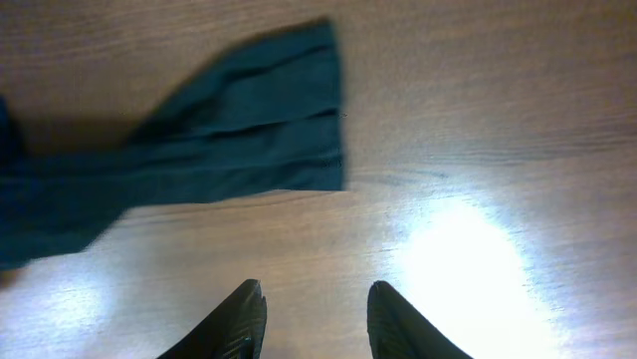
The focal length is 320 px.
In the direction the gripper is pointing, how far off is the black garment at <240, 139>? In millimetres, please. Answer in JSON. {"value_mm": 231}
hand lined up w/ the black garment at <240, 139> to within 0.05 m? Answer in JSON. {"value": false}
